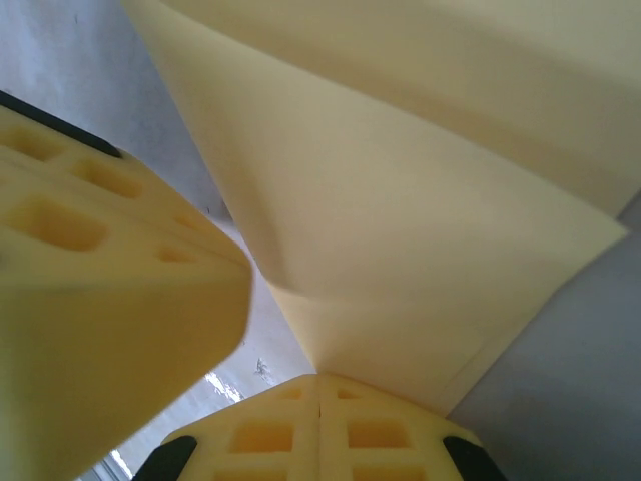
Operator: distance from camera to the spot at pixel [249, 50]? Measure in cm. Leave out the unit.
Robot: 8.2
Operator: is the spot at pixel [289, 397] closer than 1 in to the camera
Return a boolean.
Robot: False
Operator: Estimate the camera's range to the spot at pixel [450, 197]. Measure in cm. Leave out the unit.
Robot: 6.4
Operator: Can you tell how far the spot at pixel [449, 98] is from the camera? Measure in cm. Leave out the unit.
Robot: 6.0
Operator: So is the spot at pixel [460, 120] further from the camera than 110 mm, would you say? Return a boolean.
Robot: False
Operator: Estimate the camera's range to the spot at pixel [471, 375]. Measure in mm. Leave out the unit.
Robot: 70
